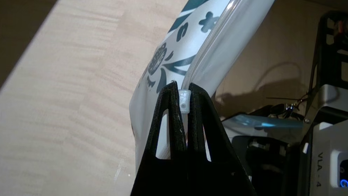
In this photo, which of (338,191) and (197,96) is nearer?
(197,96)

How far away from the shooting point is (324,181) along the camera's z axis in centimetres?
38.6

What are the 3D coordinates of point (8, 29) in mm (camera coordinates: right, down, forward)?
(-183, -76, 241)

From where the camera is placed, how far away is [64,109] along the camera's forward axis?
214 millimetres

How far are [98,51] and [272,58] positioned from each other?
3.666 feet

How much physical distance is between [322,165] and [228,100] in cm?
66.0

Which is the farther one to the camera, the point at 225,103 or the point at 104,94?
the point at 225,103

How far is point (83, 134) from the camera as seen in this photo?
0.682 feet

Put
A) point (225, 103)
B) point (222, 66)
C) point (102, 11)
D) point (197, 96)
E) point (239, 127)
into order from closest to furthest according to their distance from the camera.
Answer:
1. point (197, 96)
2. point (222, 66)
3. point (102, 11)
4. point (239, 127)
5. point (225, 103)

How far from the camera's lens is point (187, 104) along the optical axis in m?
0.11

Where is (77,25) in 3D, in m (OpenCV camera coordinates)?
(-0.110, -0.083, 0.253)

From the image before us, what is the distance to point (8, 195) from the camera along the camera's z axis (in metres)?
0.18

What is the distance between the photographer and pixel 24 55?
0.23 m

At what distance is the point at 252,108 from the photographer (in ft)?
3.49

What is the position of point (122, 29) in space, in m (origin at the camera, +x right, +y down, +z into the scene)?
(-0.059, -0.079, 0.258)

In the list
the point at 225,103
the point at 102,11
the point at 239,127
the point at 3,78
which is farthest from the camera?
the point at 225,103

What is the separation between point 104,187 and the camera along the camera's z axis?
0.637 ft

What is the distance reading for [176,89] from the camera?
4.51 inches

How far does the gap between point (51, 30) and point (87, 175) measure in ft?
0.54

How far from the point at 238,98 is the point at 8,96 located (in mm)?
972

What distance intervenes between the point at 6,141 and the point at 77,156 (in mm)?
66

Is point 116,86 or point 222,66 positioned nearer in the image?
point 222,66

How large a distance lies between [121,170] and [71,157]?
0.151 feet
